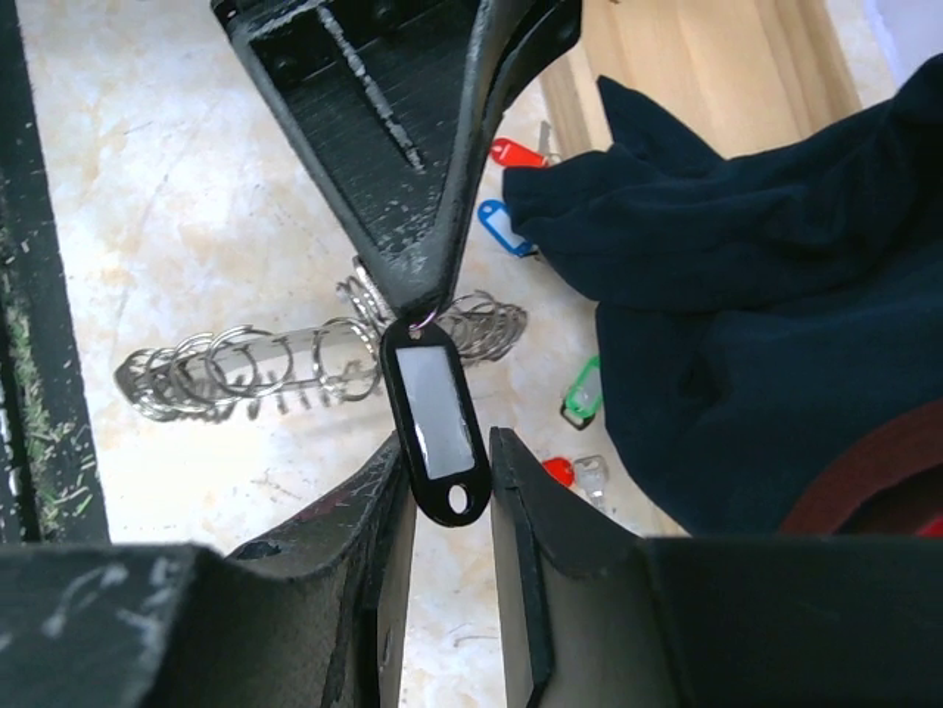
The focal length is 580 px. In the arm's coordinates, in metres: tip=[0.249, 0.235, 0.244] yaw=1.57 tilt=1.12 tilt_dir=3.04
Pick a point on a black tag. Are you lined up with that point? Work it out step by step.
Black tag: at (428, 387)
Where the gripper would land, going straight down: (456, 437)
Offset right in the image ≈ -0.010 m
Offset up in the image ≈ 0.009 m
Image right, in the arm's axes = (cos(yaw), sin(yaw)) = (cos(1.57), sin(1.57)) = (0.001, 1.000)
Image up, in the arm's axes = (-sin(yaw), cos(yaw)) = (-1.000, 0.001)
Move = offset right · image right + offset up · image up = -0.010 · (0.001, 1.000) + 0.009 · (-1.000, 0.001) = (-0.009, -0.010) m
Target = tip + move = (0.249, 0.235) + (-0.009, -0.010) = (0.240, 0.225) m
Length of the move = √((-0.009)² + (-0.010)²) = 0.013 m
Lined up (within 0.02 m)? 0.013 < 0.02, so yes
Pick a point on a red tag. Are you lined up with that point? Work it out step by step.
Red tag: at (509, 154)
Where the gripper would land, going straight down: (456, 437)
Offset right in the image ≈ 0.083 m
Offset up in the image ≈ 0.237 m
Image right, in the arm's axes = (cos(yaw), sin(yaw)) = (cos(1.57), sin(1.57)) = (0.001, 1.000)
Image up, in the arm's axes = (-sin(yaw), cos(yaw)) = (-1.000, 0.001)
Move = offset right · image right + offset up · image up = 0.083 · (0.001, 1.000) + 0.237 · (-1.000, 0.001) = (-0.237, 0.083) m
Target = tip + move = (0.249, 0.235) + (-0.237, 0.083) = (0.012, 0.318) m
Length of the move = √((-0.237)² + 0.083²) = 0.251 m
Lined up (within 0.02 m)? 0.251 ≥ 0.02, so no
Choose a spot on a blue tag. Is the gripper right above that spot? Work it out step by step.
Blue tag: at (492, 213)
Where the gripper would land, going straight down: (456, 437)
Offset right in the image ≈ 0.071 m
Offset up in the image ≈ 0.187 m
Image right, in the arm's axes = (cos(yaw), sin(yaw)) = (cos(1.57), sin(1.57)) = (0.001, 1.000)
Image up, in the arm's axes = (-sin(yaw), cos(yaw)) = (-1.000, 0.001)
Move = offset right · image right + offset up · image up = 0.071 · (0.001, 1.000) + 0.187 · (-1.000, 0.001) = (-0.187, 0.071) m
Target = tip + move = (0.249, 0.235) + (-0.187, 0.071) = (0.062, 0.306) m
Length of the move = √((-0.187)² + 0.071²) = 0.200 m
Lined up (within 0.02 m)? 0.200 ≥ 0.02, so no
